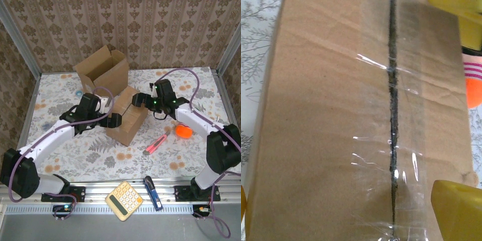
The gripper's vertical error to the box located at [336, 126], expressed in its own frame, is 22 millimetres up.
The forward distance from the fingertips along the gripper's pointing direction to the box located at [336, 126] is 26 millimetres.
